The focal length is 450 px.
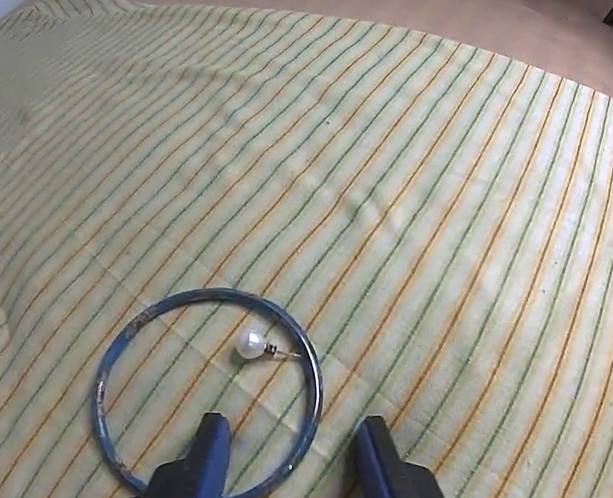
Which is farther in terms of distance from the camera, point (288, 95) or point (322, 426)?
point (288, 95)

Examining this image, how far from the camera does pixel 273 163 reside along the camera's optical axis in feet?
0.574

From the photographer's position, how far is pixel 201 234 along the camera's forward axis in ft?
0.518

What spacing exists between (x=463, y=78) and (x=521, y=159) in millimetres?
58

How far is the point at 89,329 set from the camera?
14.0cm

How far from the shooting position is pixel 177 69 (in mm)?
221

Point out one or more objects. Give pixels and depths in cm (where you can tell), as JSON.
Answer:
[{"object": "thin blue bangle", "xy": [209, 395]}, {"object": "pearl earring", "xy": [249, 344], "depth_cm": 12.9}]

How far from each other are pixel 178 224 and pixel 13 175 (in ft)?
0.352

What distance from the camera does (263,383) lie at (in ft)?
0.411

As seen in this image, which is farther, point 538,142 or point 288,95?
point 288,95

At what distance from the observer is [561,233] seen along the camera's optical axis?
0.487 ft

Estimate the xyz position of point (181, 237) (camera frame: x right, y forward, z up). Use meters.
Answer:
(-0.045, 0.158, 0.005)

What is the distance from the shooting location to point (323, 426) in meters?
0.117

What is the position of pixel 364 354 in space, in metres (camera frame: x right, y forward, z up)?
(0.017, 0.128, -0.030)

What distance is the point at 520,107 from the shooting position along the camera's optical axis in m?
0.188

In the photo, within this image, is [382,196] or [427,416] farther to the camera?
[382,196]

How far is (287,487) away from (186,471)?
0.035 meters

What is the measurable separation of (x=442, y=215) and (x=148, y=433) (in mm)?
122
